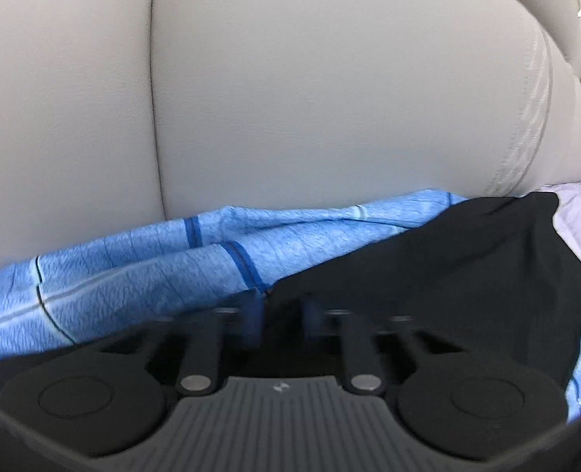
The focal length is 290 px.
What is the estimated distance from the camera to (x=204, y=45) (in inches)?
4.45

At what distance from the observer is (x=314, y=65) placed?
0.432 ft

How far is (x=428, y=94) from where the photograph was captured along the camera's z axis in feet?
0.51

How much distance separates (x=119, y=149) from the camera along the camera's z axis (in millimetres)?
134

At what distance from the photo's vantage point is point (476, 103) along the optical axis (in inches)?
6.63

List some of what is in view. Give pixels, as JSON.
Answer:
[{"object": "black pants", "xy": [462, 261]}, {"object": "blue cloth", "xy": [128, 270]}]

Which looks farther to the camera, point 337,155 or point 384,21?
point 337,155

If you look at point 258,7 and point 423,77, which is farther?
point 423,77

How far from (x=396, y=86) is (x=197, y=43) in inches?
4.51

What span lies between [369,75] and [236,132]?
3.22 inches

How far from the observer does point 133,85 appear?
0.12 m

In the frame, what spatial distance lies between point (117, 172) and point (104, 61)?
0.207 ft

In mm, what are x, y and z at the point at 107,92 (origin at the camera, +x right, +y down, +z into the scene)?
(-95, -74, 115)

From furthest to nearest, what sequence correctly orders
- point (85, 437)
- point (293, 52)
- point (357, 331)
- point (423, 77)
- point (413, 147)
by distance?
point (413, 147), point (423, 77), point (293, 52), point (357, 331), point (85, 437)

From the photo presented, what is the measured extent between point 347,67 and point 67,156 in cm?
16.4

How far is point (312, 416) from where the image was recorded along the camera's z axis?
4.7 centimetres

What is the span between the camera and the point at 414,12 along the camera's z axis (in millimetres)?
119

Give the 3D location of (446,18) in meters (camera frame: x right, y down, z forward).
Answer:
(0.099, -0.134, 0.123)
